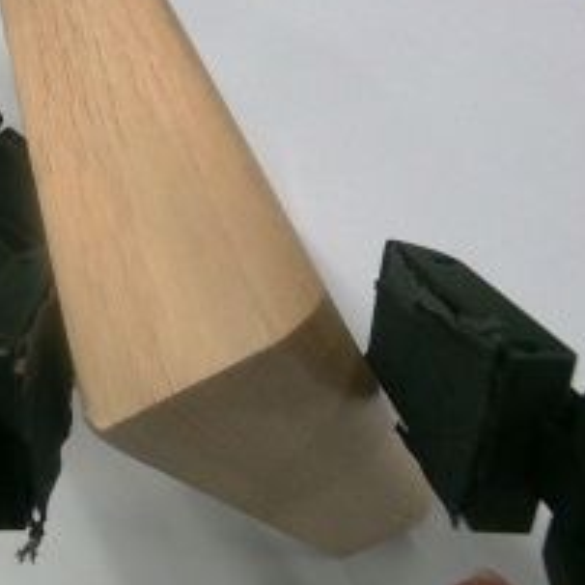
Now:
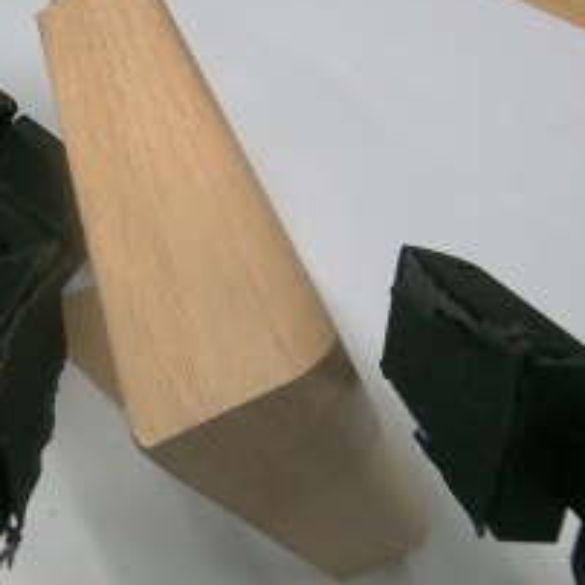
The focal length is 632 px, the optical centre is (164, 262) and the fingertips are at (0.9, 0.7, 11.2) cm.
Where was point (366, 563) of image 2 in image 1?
[366, 539]
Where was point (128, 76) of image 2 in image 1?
[87, 10]
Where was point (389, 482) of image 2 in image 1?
[387, 456]
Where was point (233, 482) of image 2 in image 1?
[212, 466]
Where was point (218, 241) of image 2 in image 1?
[184, 187]
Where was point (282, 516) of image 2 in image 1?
[270, 498]
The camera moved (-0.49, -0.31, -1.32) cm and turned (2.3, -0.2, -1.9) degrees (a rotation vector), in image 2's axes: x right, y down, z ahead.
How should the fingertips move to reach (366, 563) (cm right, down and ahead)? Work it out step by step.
In image 1: (366, 539)
Lens distortion: small
Without the rotation = (366, 539) rotated by (-2.3, 0.2, 1.9) degrees = (362, 577)
Disparity in y = 577 − 563 = 14 px
Pixels from centre = 577 − 262 = 315 px
Depth = (focal length × move down − pixels from centre × move ahead) / disparity = (632 × (-0.31) − 315 × (-1.32)) / 14 = (-195.92 − (-415.8)) / 14 = 219.88 / 14 = 15.7 cm
Right of the camera = (x − centre x) × depth / focal length = (366 − 164) × 15.7 / 632 = 5.0 cm
Down from the camera = (y − centre y) × depth / focal length = (563 − 262) × 15.7 / 632 = 7.5 cm
Offset = (right, down, depth) − fingertips = (5.0, 7.5, 15.7) − (0.9, 0.7, 11.2) = (4.1, 6.8, 4.5) cm
If I closed now, would that point be between the fingertips? no
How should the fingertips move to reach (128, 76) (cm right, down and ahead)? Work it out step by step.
In image 1: (87, 10)
Lens distortion: small
Without the rotation = (87, 10) rotated by (-2.3, 0.2, 1.9) degrees = (98, 37)
Disparity in y = 37 − 76 = -39 px
Pixels from centre = 37 − 262 = -225 px
Depth = (focal length × move down − pixels from centre × move ahead) / disparity = (632 × (-0.31) − (-225) × (-1.32)) / (-39) = (-195.92 − 297) / (-39) = -492.92 / (-39) = 12.6 cm
Right of the camera = (x − centre x) × depth / focal length = (128 − 164) × 12.6 / 632 = -0.7 cm
Down from the camera = (y − centre y) × depth / focal length = (76 − 262) × 12.6 / 632 = -3.7 cm
Offset = (right, down, depth) − fingertips = (-0.7, -3.7, 12.6) − (0.9, 0.7, 11.2) = (-1.6, -4.4, 1.4) cm
If I closed now, would that point be between the fingertips? no
